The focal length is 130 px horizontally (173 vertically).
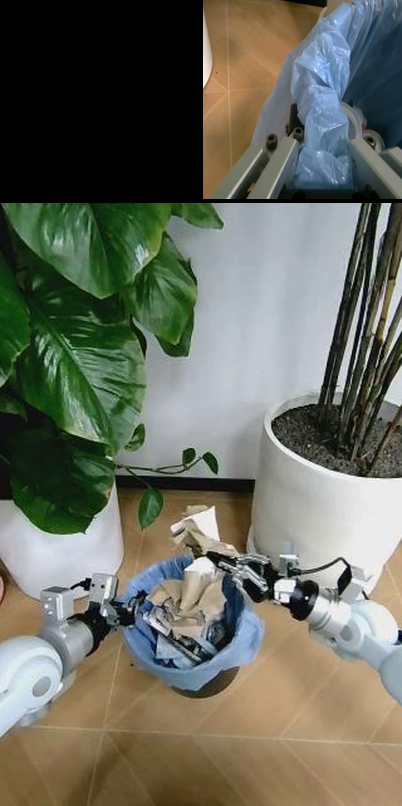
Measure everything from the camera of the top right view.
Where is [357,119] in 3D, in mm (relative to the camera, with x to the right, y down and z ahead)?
(86, 23, 209)

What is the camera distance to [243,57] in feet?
1.665

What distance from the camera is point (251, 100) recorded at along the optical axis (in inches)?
17.49

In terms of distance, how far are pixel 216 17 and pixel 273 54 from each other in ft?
0.849

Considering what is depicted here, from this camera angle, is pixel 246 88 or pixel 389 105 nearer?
pixel 389 105

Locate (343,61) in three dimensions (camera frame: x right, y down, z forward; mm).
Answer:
(34, -24, 112)

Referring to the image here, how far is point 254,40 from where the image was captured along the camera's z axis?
560 millimetres

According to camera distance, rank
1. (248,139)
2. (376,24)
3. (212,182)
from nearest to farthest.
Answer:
(376,24) → (212,182) → (248,139)

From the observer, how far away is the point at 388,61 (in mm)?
198

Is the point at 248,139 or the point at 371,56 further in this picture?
the point at 248,139

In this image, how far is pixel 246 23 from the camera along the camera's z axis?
58.8 cm

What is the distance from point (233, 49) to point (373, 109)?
19.61 inches

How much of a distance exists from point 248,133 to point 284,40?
36.5 cm

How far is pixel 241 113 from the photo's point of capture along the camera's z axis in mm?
415

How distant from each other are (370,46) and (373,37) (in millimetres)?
11

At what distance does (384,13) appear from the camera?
158 mm

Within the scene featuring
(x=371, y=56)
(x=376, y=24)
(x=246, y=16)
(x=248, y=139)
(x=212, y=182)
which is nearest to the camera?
(x=376, y=24)

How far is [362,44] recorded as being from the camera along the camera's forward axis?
177mm

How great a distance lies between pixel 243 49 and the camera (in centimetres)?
52.2

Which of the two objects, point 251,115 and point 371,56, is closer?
point 371,56

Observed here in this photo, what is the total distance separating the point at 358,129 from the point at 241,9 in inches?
25.65

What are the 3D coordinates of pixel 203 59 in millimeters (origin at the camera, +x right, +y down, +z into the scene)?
(-277, -84, 370)

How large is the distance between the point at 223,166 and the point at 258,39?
39.2cm
